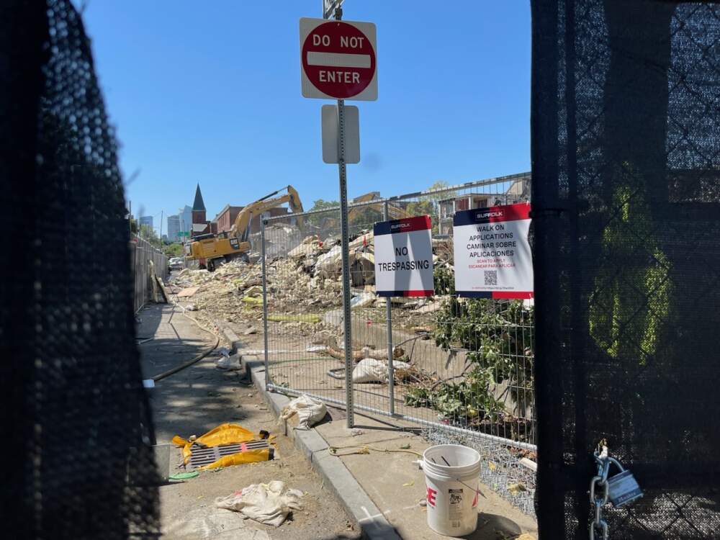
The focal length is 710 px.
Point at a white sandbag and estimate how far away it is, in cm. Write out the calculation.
Pixel: (263, 502)
Edge pixels: (215, 502), (299, 502)
Size in pixels = 299 - 215 = 84 px
Real size ≈ 53.4 cm
Distance = focal length · real size / size in pixels = 710 · 53.4 / 84 = 451.4 cm
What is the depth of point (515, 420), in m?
4.94
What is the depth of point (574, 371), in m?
2.75
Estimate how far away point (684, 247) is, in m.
2.75
